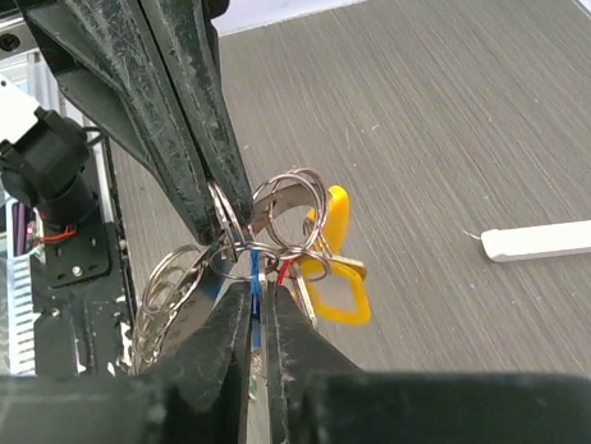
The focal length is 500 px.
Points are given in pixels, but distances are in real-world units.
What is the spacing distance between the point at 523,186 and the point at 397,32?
300 mm

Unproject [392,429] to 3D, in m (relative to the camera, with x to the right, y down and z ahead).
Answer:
(0.006, 0.013, 0.033)

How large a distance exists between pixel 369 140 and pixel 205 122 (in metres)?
0.547

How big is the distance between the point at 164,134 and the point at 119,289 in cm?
46.6

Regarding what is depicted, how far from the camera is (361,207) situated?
58.4 cm

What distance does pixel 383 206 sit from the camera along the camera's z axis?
58.4 centimetres

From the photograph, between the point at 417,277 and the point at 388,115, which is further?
the point at 388,115

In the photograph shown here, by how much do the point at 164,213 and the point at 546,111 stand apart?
0.495 m

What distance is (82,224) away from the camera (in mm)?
566

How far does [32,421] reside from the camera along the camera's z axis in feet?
0.103

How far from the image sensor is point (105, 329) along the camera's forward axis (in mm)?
510

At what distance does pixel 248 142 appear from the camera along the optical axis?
64.0cm

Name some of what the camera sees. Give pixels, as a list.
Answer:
- blue key (253,293)

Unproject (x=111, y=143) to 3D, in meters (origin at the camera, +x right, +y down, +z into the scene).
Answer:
(-0.240, -0.102, 0.645)

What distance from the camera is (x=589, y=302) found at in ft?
1.703

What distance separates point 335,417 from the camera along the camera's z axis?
38 millimetres

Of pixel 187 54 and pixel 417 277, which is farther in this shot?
pixel 417 277

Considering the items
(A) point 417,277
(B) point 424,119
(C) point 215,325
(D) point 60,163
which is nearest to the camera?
(C) point 215,325
